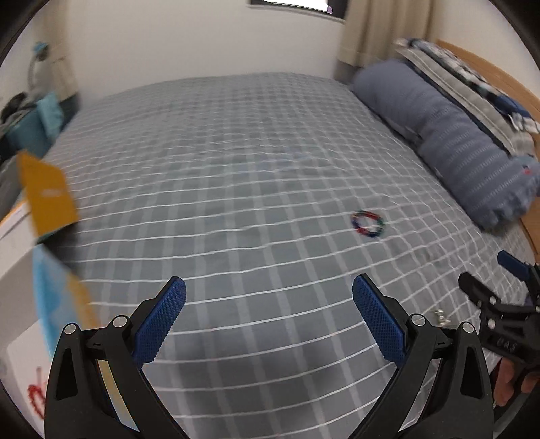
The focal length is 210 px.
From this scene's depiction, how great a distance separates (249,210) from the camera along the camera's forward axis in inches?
13.67

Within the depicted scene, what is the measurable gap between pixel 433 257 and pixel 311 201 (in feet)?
0.873

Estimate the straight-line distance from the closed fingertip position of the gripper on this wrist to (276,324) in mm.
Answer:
128

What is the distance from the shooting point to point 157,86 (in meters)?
0.717

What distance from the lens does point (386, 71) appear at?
1.942 ft

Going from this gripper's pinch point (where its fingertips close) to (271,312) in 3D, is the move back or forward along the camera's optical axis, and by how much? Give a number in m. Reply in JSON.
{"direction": "forward", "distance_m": 0.103}

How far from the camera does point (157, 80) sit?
74.3cm

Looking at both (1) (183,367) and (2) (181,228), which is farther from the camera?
(2) (181,228)

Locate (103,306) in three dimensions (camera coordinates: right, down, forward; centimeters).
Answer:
(-23.0, 11.8, 20.4)

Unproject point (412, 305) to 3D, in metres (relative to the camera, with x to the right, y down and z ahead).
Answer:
(0.221, 0.128, 0.242)

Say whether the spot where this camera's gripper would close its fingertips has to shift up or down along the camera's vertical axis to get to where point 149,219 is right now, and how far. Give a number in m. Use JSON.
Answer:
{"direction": "up", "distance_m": 0.039}

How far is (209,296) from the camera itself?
0.241 m

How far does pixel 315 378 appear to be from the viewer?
0.599 feet

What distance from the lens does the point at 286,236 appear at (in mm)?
313

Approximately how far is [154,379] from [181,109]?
0.776 m

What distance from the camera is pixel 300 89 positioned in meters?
0.764

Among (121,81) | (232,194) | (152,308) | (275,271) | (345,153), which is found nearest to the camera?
(152,308)

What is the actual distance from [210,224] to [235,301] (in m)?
0.133

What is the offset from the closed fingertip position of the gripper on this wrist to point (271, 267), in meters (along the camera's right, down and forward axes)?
(0.005, 0.027, 0.146)

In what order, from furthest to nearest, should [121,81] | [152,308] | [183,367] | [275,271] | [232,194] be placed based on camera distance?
[121,81], [232,194], [275,271], [183,367], [152,308]

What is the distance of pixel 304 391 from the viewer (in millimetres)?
173

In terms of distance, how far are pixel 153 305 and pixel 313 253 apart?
0.808 ft

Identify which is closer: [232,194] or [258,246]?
[258,246]

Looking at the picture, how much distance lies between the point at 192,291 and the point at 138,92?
0.978 metres

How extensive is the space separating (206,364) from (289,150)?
0.476m

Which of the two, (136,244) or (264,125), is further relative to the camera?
(264,125)

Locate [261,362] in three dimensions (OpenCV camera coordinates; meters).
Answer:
(-0.008, 0.157, 0.195)
